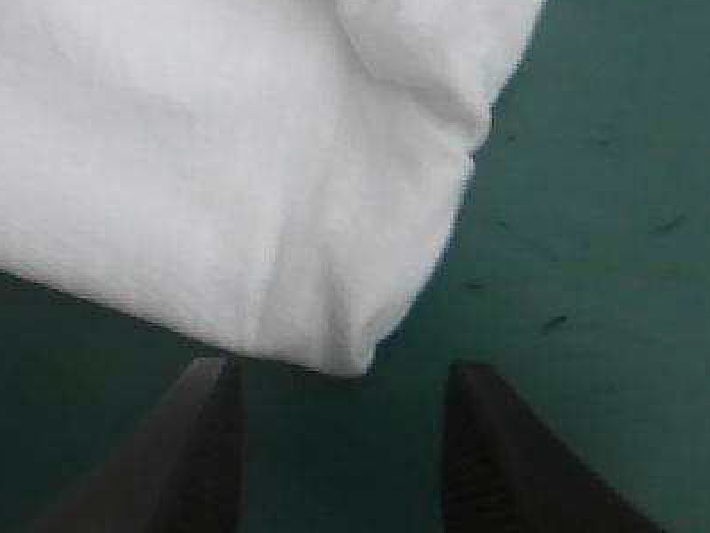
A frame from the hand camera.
What is the Euclidean distance between the point at 370,91 and the T-shirt at pixel 84,38? (Unit: centimeters)
=> 6.4 centimeters.
camera to the T-shirt at pixel 84,38 distance pls
(Unit: centimeters)
=> 18.9 centimeters.
distance camera the point at 120,293
(Unit: centimeters)
=> 19.0 centimeters.
Straight-line distance, the point at 120,293 to the point at 370,163? (Unit: centimeters)
=> 6.1 centimeters.
What's the distance from my viewpoint to the point at 259,266? (Unit: centimeters)
=> 18.8 centimeters.
Is the point at 31,138 nearer than 8 centimeters to the camera or not? Return a boolean.
=> False
Tell me if the point at 68,318 is beyond 40 centimeters from the camera. Return a boolean.
=> False
Looking at this photo, what's the depth of the point at 49,177? (Unit: centimeters)
=> 18.8 centimeters.
